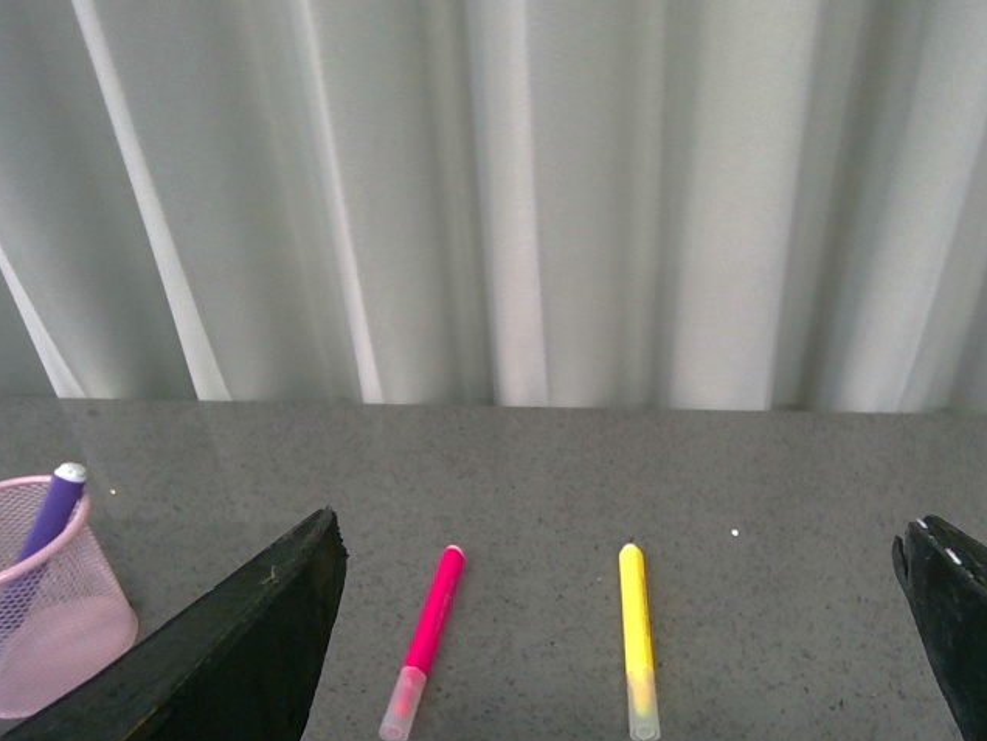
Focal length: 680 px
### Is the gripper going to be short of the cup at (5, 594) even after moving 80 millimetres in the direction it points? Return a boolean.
true

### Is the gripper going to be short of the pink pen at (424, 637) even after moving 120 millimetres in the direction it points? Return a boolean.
true

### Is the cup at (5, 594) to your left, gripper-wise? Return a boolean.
true

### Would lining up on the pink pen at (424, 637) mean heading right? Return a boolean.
false

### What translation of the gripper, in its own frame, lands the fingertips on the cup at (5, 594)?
284 millimetres left; 193 millimetres down; 162 millimetres forward

